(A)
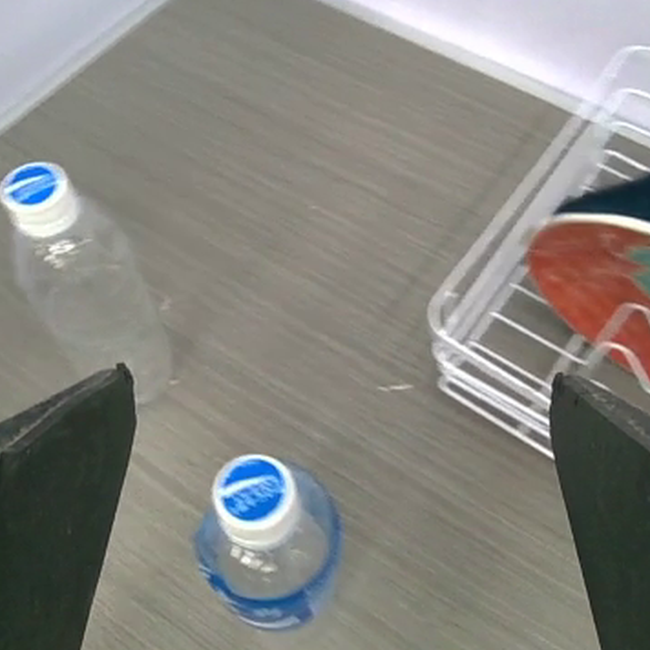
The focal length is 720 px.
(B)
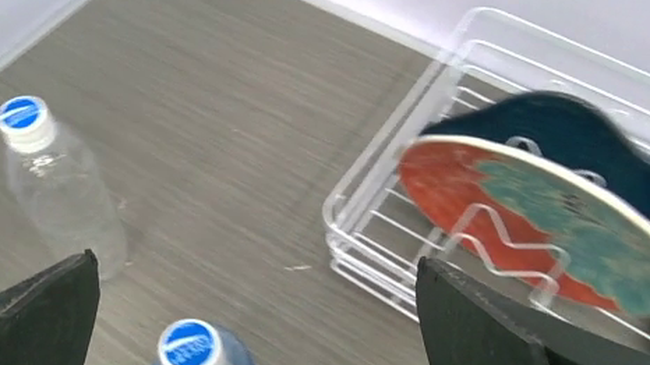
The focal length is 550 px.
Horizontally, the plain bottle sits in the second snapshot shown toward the left.
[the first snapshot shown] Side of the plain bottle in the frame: left.
